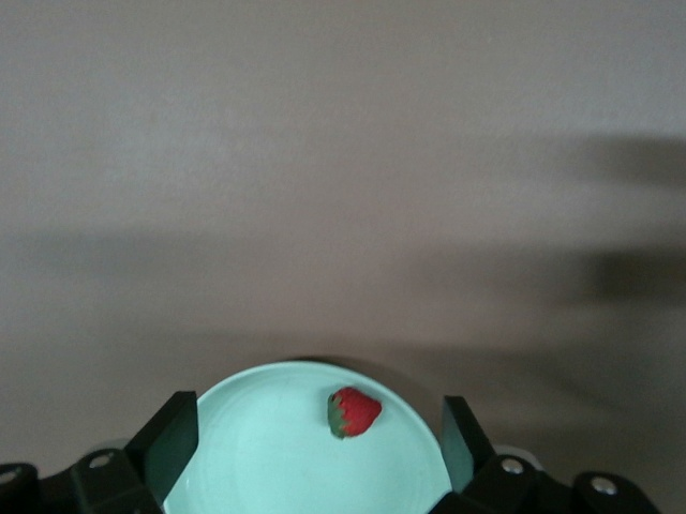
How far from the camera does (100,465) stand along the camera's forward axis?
10.2cm

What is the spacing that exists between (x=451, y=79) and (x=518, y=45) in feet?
0.142

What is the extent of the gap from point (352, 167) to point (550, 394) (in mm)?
203

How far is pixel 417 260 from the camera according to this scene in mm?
274

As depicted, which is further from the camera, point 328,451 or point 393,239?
point 328,451

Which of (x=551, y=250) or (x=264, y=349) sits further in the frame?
(x=264, y=349)

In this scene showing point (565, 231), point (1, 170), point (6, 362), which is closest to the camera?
point (565, 231)

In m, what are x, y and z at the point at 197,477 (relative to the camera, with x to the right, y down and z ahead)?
(-0.108, 0.157, 0.300)

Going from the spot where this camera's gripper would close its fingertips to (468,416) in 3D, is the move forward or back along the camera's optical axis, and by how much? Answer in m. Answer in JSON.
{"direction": "back", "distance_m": 0.032}

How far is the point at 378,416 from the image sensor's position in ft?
0.929

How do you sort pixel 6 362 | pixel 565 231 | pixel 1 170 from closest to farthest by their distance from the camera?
pixel 565 231 → pixel 1 170 → pixel 6 362

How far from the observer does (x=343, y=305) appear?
0.282 m

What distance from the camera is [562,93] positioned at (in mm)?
251

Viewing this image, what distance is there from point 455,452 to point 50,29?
13.42 inches

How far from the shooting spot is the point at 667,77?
245 millimetres

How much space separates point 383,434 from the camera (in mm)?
287

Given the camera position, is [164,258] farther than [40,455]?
No

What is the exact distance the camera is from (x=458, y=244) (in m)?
0.270

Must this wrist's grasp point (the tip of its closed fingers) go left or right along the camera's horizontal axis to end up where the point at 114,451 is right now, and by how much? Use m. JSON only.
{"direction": "left", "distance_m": 0.051}

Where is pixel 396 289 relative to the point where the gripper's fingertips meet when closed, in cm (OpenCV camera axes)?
(4.3, -4.4, 11.3)

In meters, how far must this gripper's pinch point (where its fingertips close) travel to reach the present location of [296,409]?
0.137

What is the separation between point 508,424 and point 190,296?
23.9 centimetres

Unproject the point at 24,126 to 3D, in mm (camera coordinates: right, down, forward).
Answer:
(-220, -92, 281)

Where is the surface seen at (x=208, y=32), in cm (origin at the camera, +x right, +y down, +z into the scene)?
(-8.8, -14.6, 26.2)

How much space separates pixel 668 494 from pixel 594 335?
125mm

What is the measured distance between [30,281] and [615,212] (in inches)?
15.88

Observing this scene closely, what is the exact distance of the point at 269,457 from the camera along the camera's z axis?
0.301 m
